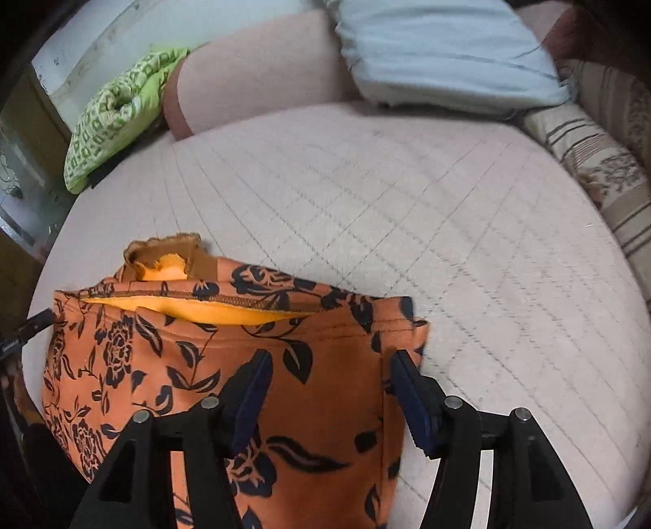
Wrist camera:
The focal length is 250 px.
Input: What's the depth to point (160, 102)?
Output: about 39.3 cm
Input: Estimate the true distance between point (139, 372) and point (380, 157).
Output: about 34.2 cm
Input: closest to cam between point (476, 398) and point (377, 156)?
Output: point (476, 398)
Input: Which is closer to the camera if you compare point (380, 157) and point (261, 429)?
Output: point (261, 429)
